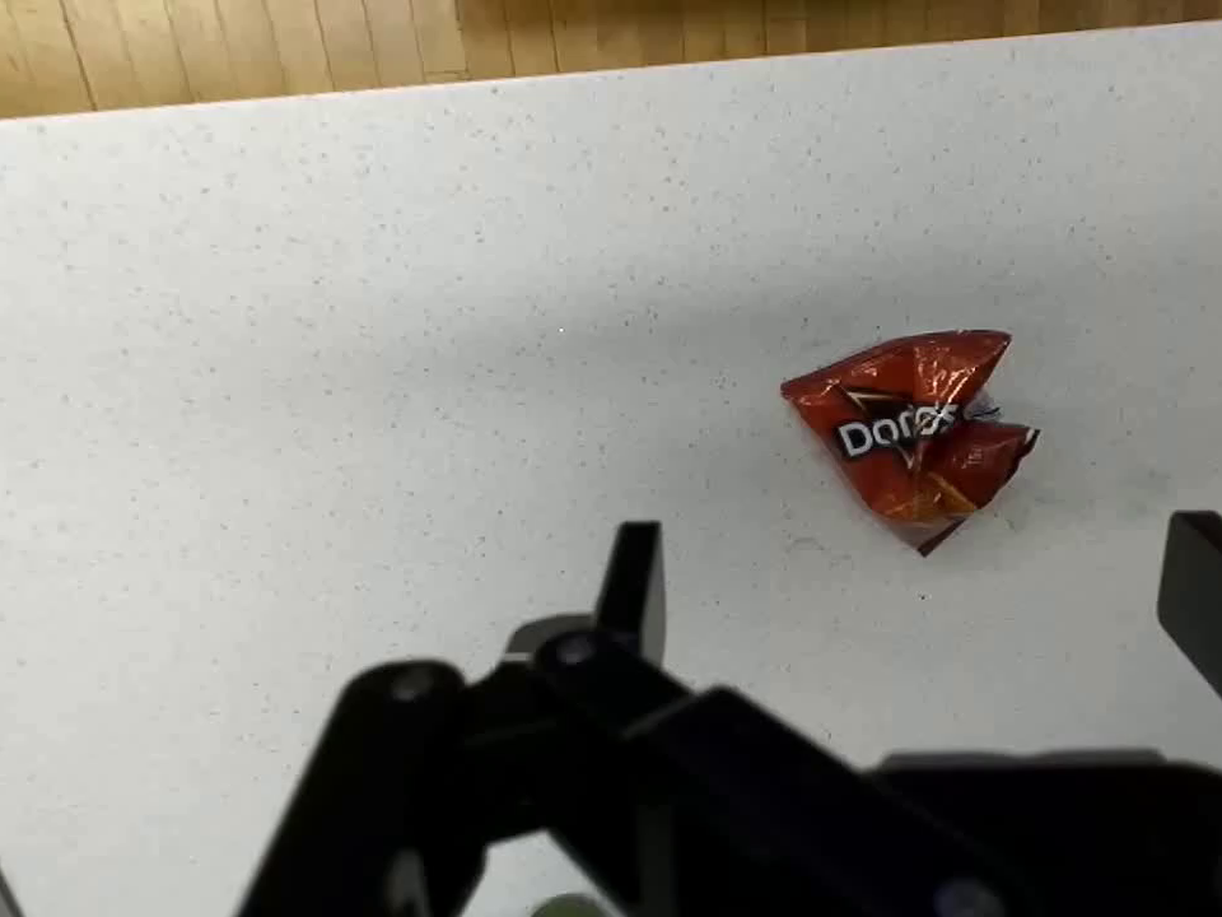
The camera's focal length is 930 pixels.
lens-to-red chip packet distance ... 521 mm
the red chip packet breadth ... 117 mm
